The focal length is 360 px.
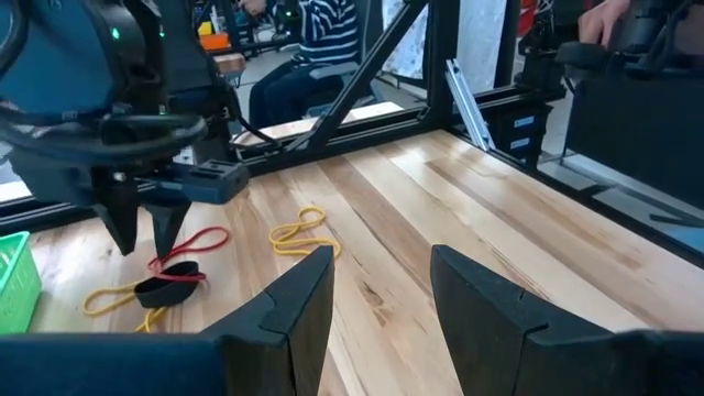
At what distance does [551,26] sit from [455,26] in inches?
8.46

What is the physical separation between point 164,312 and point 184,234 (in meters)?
0.117

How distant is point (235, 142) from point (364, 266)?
12.86 inches

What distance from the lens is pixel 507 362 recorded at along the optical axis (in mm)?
65

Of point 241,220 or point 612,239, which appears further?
point 241,220

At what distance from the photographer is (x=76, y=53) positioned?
185 millimetres

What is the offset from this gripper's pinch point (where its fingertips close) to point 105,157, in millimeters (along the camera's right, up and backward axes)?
(-161, 45, -104)

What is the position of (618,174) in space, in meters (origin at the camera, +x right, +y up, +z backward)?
(1.443, 0.146, -1.924)

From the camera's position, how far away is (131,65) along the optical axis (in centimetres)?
20.9

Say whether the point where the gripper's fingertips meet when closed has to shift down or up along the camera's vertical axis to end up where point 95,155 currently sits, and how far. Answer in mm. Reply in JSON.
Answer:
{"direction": "up", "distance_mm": 46}

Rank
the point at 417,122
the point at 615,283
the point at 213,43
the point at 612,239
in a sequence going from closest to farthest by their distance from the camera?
the point at 615,283, the point at 612,239, the point at 417,122, the point at 213,43

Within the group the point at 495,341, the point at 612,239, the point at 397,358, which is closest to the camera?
the point at 495,341

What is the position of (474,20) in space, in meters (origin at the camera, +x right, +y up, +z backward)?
(0.872, 1.310, -2.564)

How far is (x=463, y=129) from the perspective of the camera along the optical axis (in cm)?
58.9

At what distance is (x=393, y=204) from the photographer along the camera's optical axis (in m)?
0.423

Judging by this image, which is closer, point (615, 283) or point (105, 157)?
point (105, 157)

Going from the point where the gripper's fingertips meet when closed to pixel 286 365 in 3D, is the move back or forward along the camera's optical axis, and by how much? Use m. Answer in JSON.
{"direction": "back", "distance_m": 0.054}

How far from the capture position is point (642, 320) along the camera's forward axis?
26.5 cm

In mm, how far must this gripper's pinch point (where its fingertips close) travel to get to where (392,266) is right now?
231

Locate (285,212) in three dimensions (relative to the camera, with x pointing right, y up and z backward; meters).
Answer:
(-0.082, -0.014, -0.425)

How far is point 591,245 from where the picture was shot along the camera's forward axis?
337mm

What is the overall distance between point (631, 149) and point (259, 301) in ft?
7.535

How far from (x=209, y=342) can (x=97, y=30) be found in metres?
0.214

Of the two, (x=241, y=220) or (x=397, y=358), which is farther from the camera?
(x=241, y=220)

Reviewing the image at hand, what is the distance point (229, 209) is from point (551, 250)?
360mm

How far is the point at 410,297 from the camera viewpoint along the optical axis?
0.302m

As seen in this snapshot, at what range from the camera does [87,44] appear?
0.602 ft
